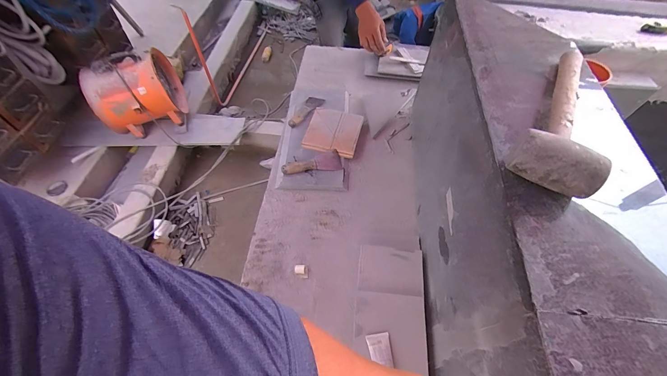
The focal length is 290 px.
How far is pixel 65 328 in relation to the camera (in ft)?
0.363

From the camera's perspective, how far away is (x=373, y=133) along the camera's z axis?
103.6cm

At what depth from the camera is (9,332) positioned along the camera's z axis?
0.334 feet

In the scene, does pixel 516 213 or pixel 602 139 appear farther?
pixel 602 139

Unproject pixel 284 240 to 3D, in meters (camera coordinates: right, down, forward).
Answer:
(-0.133, 0.144, 0.806)

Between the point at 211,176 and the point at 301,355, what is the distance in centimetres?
186.3

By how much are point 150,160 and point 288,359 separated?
6.915 feet

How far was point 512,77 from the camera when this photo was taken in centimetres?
52.2

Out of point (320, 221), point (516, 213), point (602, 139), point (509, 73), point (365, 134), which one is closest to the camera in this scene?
point (516, 213)

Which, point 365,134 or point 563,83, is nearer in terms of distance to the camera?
point 563,83

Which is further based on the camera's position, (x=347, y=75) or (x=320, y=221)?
(x=347, y=75)

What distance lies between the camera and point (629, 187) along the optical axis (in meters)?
0.394

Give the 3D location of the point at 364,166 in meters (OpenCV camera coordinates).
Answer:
(0.100, -0.071, 0.951)

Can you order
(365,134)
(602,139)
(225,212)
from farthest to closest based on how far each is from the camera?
1. (225,212)
2. (365,134)
3. (602,139)

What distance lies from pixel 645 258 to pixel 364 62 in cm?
107.3

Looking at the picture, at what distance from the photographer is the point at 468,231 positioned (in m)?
0.487

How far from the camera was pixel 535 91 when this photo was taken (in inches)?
19.64

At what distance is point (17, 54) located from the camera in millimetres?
1628

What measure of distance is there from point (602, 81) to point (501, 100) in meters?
0.250

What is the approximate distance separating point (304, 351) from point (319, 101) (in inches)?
39.93

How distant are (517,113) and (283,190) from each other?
62.4 centimetres

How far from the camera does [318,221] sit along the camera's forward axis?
838 millimetres

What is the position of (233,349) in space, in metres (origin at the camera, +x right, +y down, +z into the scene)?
(-0.047, 0.076, 0.138)
